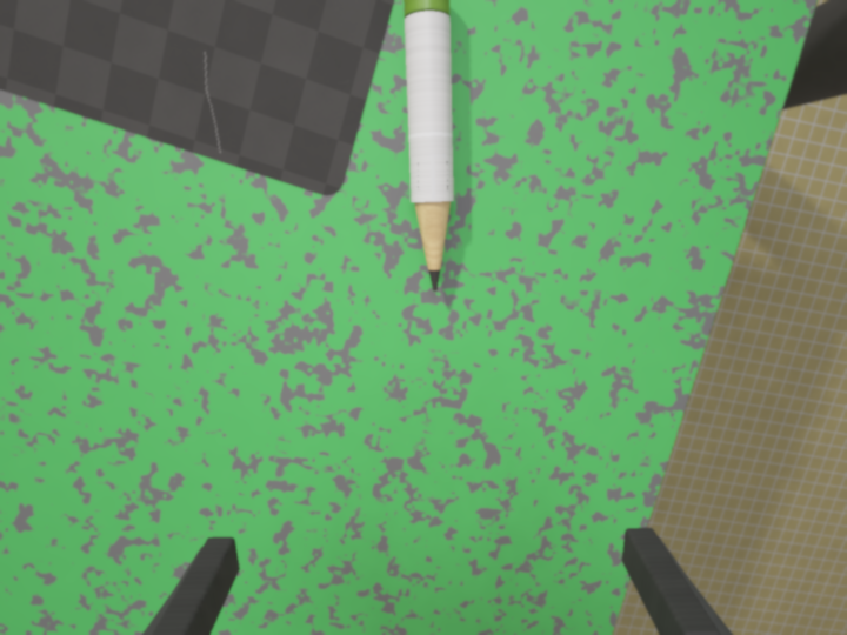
Give the along-axis distance from the fingertip plane to the marker at (429,122). Use inches.
Answer: approx. 4.6 inches
fingers -> pixel (292,202): lateral, vertical, depth? Use inches.
Answer: left by 2.4 inches, up by 3.0 inches, forward by 5.1 inches
How far are the fingers' ends from pixel (531,465)? Use inches.
Answer: approx. 5.9 inches
Give the horizontal offset in the image from the fingertips to pixel (351,548). Use inches.
Answer: left by 1.6 inches
How much more forward travel do the fingers need to be level with pixel (351,548)? Use inches.
Answer: approx. 4.7 inches
Give the up/down error between the gripper's forward axis and the marker at (429,122), measured in the wrist camera view. Use inches.
Answer: up by 4.3 inches
